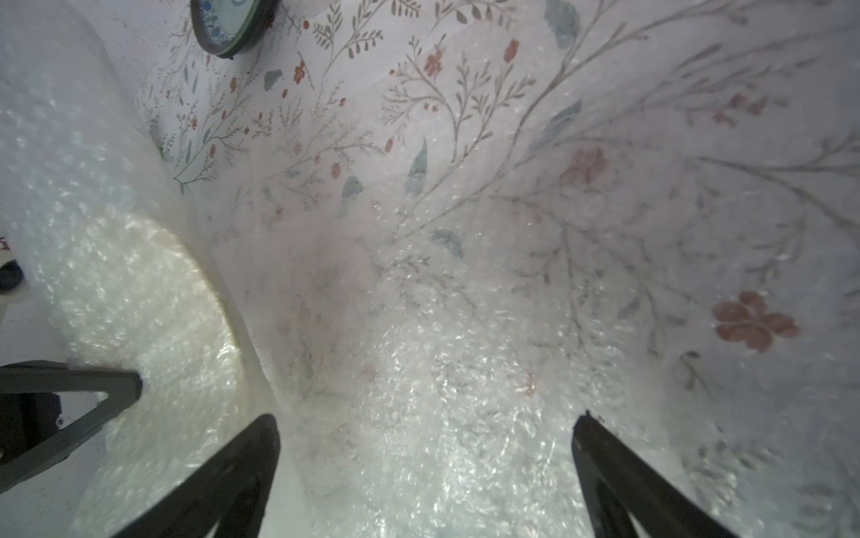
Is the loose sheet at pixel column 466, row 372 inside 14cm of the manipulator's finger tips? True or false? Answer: True.
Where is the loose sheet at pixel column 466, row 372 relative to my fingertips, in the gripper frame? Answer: Right 2.0cm, down 3.1cm, forward 5.7cm.
